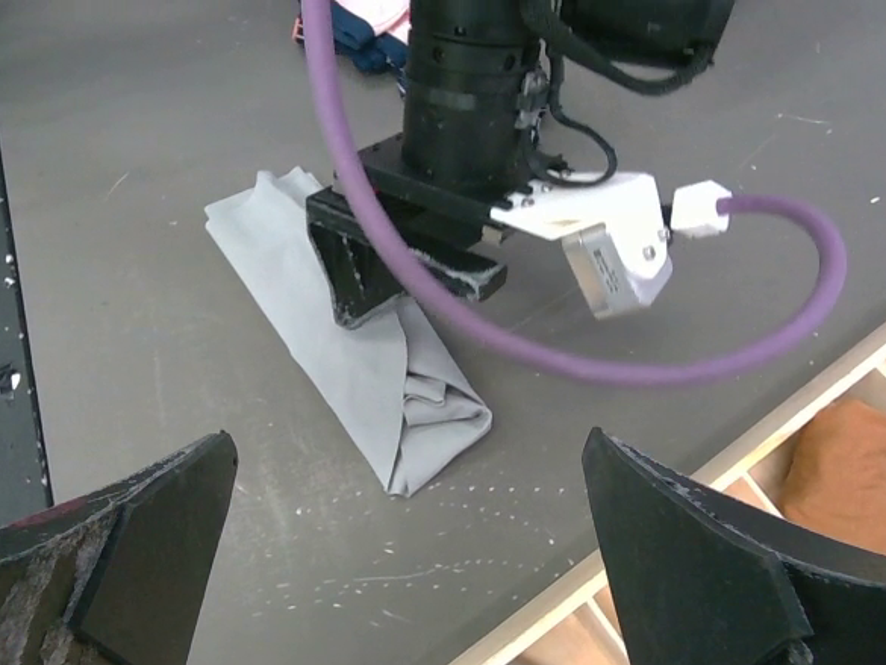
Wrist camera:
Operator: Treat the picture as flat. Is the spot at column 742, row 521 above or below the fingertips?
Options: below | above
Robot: below
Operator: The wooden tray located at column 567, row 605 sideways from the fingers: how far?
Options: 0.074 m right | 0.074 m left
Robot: 0.074 m right
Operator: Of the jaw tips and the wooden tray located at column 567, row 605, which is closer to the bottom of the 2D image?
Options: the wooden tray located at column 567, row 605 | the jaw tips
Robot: the wooden tray located at column 567, row 605
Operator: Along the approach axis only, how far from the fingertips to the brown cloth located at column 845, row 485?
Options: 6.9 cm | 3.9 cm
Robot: 6.9 cm
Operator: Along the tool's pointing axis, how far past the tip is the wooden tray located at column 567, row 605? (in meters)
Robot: 0.017 m
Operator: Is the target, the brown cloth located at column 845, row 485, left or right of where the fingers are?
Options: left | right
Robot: right
